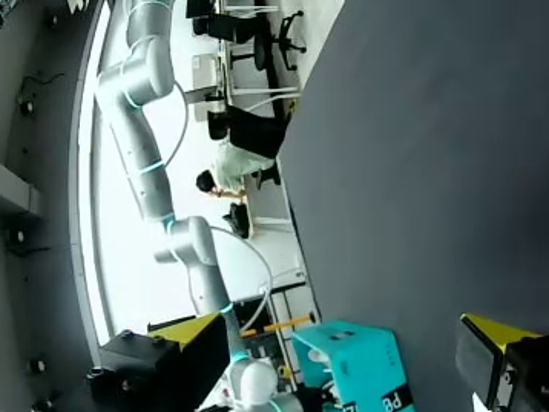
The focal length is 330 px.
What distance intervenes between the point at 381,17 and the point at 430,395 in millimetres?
725

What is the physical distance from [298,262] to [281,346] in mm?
1024

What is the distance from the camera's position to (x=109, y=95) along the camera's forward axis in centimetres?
67.7

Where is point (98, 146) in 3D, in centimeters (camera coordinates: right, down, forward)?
(-220.2, -69.6, 353.6)

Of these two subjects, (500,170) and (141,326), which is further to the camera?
(141,326)

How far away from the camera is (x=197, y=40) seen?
13.740 feet

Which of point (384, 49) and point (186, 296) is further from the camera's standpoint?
point (186, 296)

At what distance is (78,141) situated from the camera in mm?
3124

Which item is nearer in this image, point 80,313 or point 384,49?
point 384,49

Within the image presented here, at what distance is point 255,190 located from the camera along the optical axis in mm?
3170

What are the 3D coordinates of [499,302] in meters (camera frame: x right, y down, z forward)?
(0.279, 0.129, 0.327)

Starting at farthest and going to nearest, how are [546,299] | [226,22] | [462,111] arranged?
[226,22], [462,111], [546,299]

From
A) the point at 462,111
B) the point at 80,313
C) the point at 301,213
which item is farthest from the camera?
the point at 80,313

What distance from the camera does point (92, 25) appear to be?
349.9 centimetres

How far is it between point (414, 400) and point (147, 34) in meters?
1.036

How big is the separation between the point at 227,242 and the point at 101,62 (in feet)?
10.343

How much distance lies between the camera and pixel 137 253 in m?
3.313

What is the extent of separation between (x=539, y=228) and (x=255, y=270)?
10.838 ft

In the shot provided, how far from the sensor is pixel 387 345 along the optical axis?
0.614 meters

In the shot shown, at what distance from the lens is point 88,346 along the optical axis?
106.14 inches

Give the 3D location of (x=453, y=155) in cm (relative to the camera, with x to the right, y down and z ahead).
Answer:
(23.5, -6.8, 38.0)

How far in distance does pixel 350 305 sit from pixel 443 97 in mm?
640

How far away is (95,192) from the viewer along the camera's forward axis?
3.400 meters
